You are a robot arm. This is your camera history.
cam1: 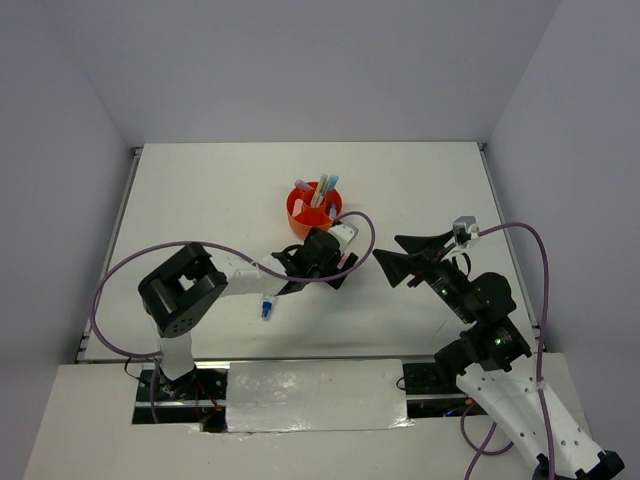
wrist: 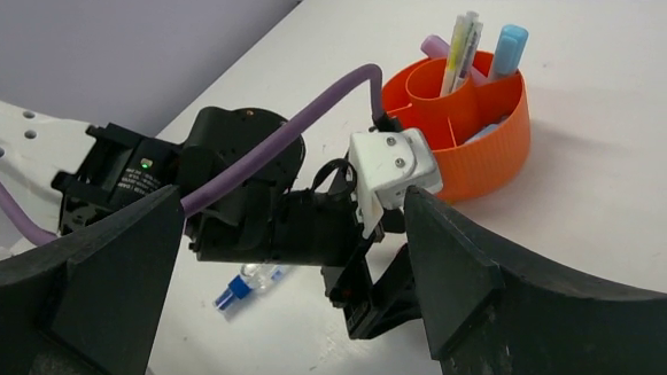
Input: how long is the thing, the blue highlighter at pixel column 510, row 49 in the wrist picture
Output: 0.050m.
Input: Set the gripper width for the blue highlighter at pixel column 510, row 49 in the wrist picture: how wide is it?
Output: 0.024m.
